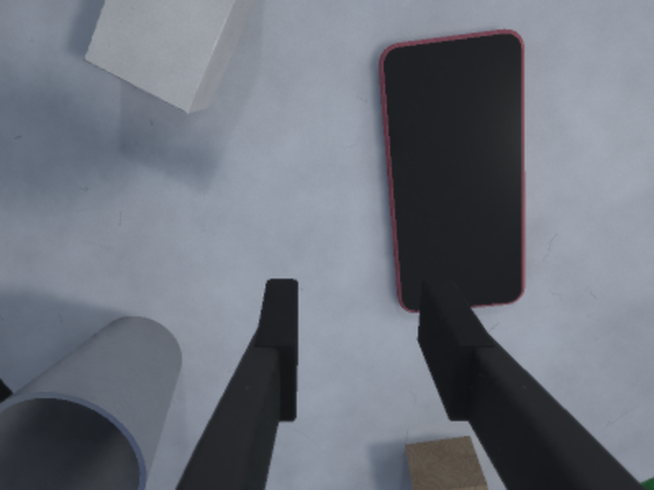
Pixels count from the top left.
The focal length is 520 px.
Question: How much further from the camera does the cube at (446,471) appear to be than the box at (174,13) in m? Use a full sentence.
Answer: The distance from the camera to the cube at (446,471) minus the distance to the box at (174,13) comes out to 0.089m.

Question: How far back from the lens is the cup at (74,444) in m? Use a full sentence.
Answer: By my estimate, the cup at (74,444) is 0.276m from the camera.

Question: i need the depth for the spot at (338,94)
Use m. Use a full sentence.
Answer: The picture puts the spot at (338,94) at a depth of 0.265m.

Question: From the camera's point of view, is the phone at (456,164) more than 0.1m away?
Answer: yes

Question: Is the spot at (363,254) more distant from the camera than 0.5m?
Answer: no

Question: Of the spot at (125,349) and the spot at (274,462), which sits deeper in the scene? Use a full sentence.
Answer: In this photo, of the spot at (125,349) and the spot at (274,462), the more distant one is the spot at (274,462).

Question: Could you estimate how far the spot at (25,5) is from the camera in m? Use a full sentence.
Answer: The spot at (25,5) is at a depth of 0.255m.

